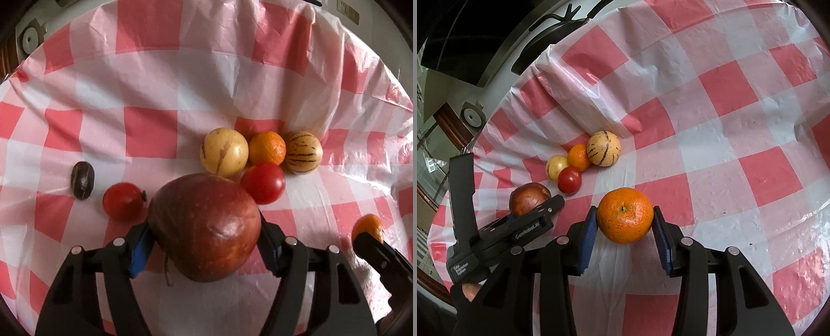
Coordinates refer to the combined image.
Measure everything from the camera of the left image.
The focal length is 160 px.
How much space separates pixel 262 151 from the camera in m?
0.140

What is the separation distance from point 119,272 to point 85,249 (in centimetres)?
9.0

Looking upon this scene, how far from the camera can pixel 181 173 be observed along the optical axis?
0.158 metres

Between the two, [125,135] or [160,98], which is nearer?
[160,98]

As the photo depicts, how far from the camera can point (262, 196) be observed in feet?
0.396

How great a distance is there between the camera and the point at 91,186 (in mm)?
125

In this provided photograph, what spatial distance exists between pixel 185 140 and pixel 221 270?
0.414 feet

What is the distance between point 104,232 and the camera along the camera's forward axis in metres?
0.114

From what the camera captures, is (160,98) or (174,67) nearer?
(174,67)

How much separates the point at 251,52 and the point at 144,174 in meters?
0.149

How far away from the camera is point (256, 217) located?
0.270ft

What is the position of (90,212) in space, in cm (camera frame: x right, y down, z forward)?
(-11.5, 4.3, 12.4)

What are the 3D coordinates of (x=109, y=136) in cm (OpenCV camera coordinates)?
(-10.3, -3.6, 14.6)

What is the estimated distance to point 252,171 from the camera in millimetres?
127

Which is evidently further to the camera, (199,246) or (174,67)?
(174,67)

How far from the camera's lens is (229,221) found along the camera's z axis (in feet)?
0.231

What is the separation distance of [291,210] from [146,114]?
0.168 m

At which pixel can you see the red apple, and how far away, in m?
(205,232), 0.065 m
